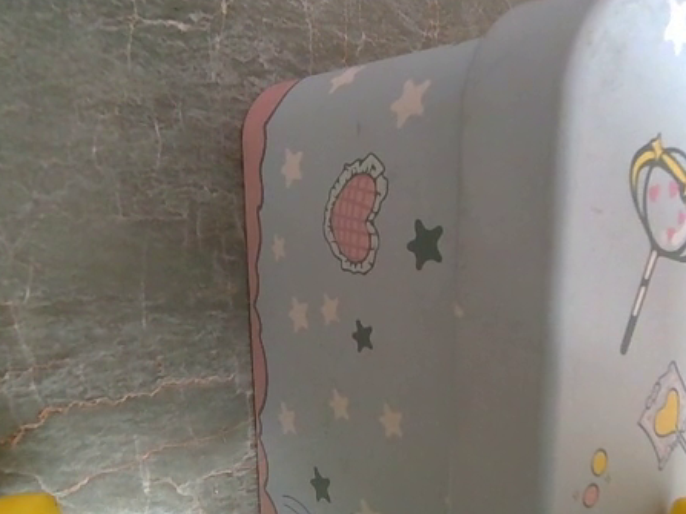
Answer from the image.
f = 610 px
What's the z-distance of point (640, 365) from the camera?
3.0 inches, roughly.
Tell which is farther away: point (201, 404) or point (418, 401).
Point (201, 404) is more distant.
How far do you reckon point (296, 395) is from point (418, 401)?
Roughly 1.4 inches.
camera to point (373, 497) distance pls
Its depth is about 3.7 inches.
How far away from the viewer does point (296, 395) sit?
Approximately 4.4 inches.
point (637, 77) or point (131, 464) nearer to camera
Point (637, 77), it seems.
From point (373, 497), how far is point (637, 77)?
Close to 2.8 inches.
